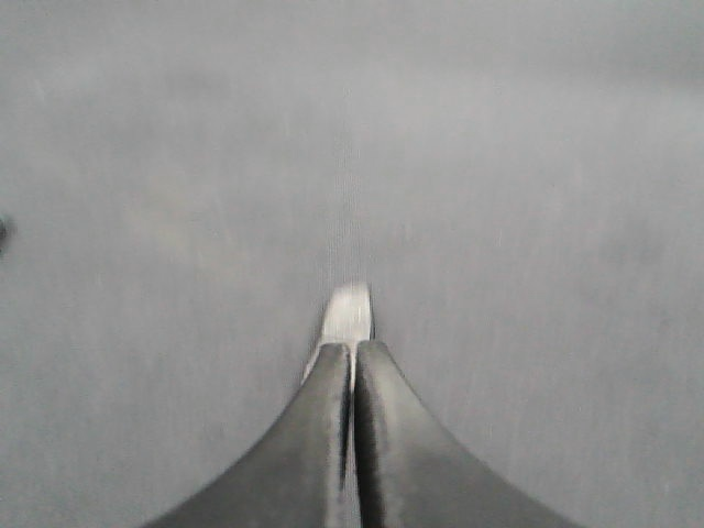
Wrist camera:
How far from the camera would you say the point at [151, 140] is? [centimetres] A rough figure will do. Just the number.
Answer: 53
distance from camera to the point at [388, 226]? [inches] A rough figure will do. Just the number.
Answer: 17
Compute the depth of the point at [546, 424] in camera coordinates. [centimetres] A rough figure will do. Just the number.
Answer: 33
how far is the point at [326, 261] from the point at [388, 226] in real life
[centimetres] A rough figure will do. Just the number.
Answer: 6
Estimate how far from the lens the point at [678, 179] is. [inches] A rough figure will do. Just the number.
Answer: 18
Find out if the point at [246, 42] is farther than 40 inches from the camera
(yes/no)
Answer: no
